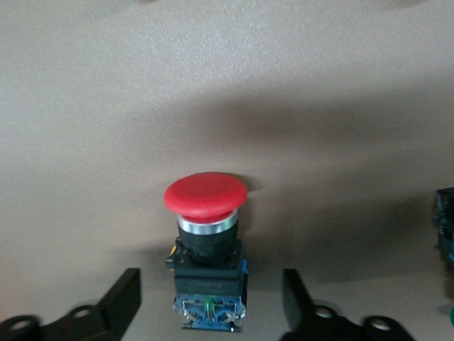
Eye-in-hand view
For the red button, is its width over 0.69 in? Return a boolean.
Answer:
true
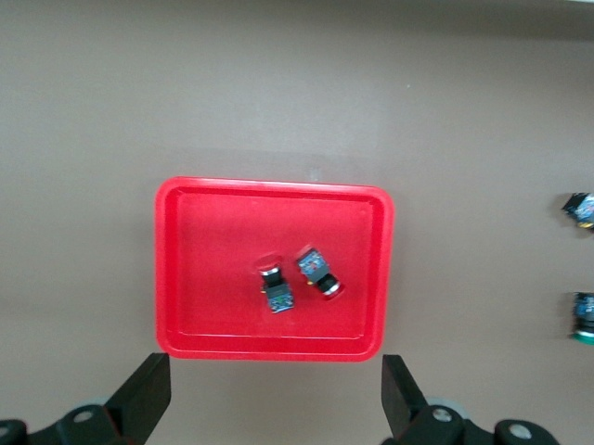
For the shallow red plastic tray, is its width over 8 in? Return a boolean.
Answer:
true
